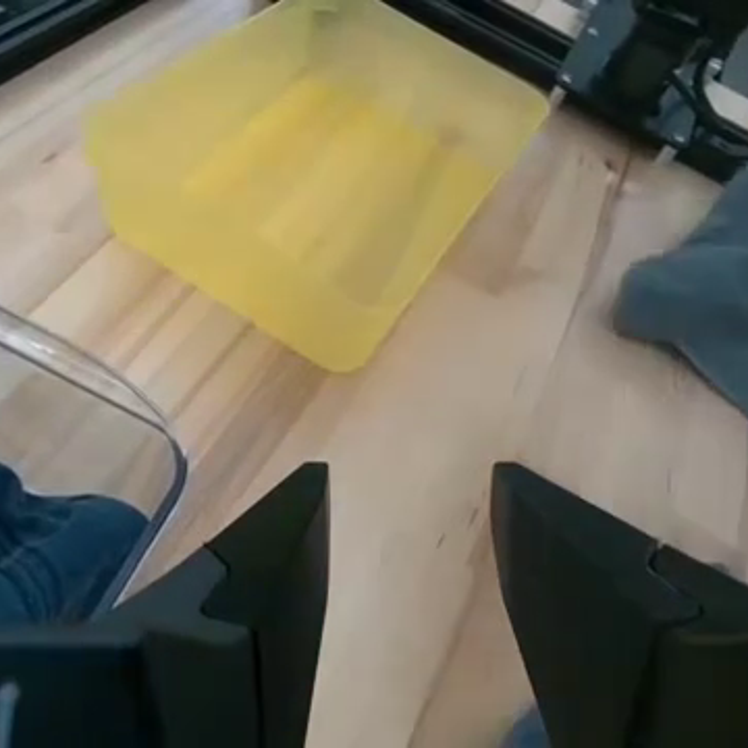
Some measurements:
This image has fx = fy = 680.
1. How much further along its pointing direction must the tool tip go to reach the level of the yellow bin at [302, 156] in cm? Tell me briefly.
39.0 cm more.
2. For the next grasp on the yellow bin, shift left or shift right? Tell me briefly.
Left, no doubt.
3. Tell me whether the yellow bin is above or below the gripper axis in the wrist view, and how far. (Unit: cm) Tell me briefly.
That's 4.3 cm up, gripper frame.
